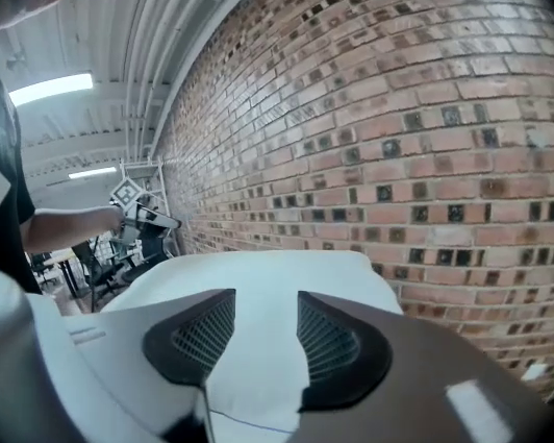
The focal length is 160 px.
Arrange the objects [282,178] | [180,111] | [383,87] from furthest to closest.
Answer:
1. [180,111]
2. [282,178]
3. [383,87]

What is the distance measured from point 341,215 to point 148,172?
3056mm

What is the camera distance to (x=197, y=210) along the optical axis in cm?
134.7

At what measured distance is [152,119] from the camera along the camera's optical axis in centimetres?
213.5

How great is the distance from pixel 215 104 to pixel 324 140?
80.1 cm

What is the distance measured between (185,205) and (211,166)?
839 mm

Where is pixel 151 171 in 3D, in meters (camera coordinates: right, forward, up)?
(-2.176, 2.184, 0.859)

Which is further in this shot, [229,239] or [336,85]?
[229,239]

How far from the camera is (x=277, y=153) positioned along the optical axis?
0.61m

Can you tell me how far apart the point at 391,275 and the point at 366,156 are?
370 millimetres

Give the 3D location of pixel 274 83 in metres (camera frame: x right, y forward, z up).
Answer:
(-0.003, 0.515, 0.563)

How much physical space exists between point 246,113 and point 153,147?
10.701 ft

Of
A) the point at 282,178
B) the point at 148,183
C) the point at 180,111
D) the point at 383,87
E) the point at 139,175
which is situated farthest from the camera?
the point at 148,183

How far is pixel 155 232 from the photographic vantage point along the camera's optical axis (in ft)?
1.17

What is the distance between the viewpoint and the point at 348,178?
17.88 inches

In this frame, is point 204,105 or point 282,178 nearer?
point 282,178

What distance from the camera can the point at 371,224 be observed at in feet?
1.45

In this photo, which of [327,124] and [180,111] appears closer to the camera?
[327,124]

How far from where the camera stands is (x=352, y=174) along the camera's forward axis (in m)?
0.44

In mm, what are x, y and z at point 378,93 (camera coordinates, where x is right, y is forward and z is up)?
(287, 317, 349)

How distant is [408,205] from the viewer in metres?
0.36

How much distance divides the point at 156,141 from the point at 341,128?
3269mm

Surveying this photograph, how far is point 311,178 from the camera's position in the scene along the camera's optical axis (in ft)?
1.76
